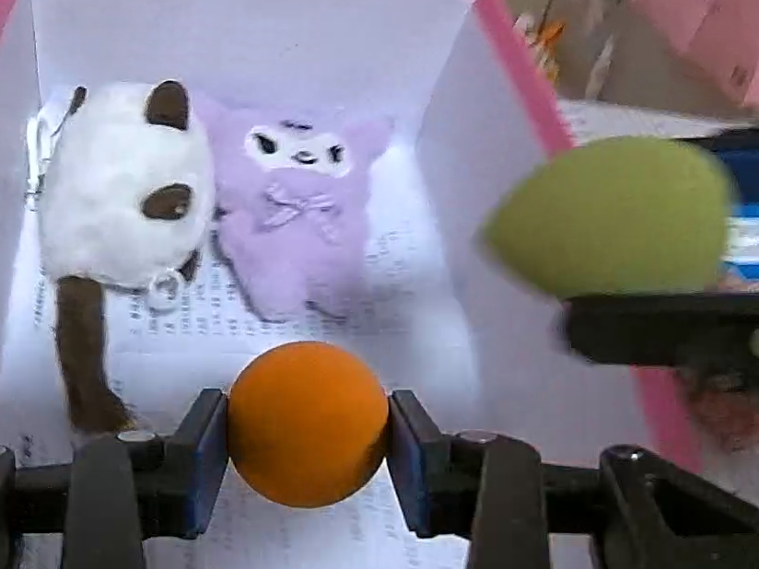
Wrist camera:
In this wrist-camera image, is the orange foam ball at [309, 411] farther from the camera than the plush cat at [288, 178] or closer to it? -> closer
Compared to the plush cat at [288, 178], which way vertically is the orange foam ball at [309, 411] in the image, down or up? -> down
Is the width of the orange foam ball at [309, 411] larger than 2 cm? (Y/N) -> Y.
